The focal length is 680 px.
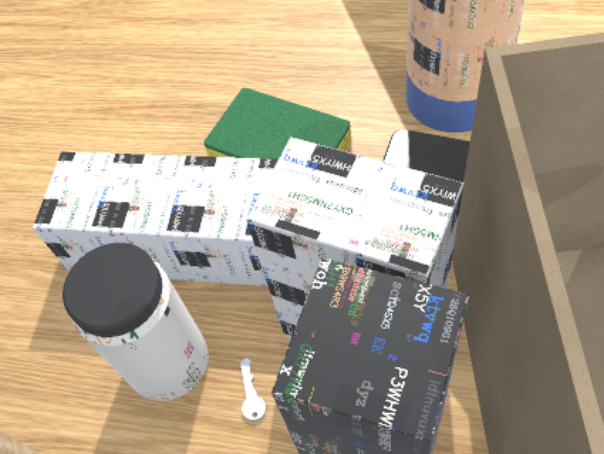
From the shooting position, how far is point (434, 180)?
1.259ft

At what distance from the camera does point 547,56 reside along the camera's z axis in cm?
36.4

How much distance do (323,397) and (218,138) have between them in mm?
351

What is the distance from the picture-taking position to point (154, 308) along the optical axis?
41.4 cm

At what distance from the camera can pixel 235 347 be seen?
0.53m

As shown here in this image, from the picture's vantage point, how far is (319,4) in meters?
0.72

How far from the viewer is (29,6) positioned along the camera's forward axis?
30.76 inches

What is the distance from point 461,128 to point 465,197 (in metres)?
0.17

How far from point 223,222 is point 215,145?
4.70 inches

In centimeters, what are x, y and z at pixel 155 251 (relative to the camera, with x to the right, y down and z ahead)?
(-11.4, 1.9, 52.7)

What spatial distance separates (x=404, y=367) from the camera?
0.993 feet

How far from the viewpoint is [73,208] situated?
52.6cm

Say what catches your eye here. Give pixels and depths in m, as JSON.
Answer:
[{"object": "box", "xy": [158, 211], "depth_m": 0.516}, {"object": "key", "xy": [252, 397], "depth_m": 0.501}]

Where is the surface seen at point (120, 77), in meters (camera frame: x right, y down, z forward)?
(-0.188, -0.154, 0.702)

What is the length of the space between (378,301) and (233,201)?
0.714 ft
